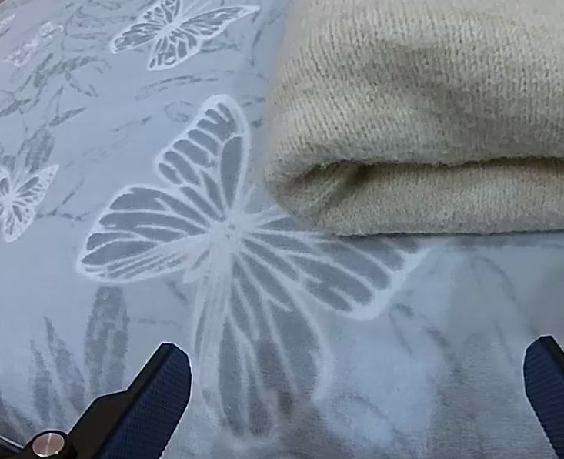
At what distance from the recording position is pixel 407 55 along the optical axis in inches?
4.56

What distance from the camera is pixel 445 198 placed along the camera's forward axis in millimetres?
144

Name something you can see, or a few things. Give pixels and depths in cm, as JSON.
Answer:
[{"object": "bed", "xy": [61, 113], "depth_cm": 28.4}]

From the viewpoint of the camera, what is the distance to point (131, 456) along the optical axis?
0.083 meters

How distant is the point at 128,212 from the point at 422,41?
151mm

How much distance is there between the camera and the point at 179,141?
22.9cm

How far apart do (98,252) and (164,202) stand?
38 millimetres

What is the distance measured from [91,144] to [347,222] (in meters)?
0.167

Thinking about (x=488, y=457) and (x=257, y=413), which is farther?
(x=257, y=413)

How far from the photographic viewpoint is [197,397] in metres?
0.154

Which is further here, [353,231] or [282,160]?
[353,231]

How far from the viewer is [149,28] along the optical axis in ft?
1.051

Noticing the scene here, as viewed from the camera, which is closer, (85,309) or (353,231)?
(353,231)

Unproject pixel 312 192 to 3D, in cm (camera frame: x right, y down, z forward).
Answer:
(0.9, -1.2, 14.7)

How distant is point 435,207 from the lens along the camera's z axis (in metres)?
0.146

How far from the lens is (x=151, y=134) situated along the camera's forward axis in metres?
0.239

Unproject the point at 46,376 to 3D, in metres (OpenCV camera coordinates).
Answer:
(-0.101, 0.061, 0.177)

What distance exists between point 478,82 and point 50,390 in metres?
0.192
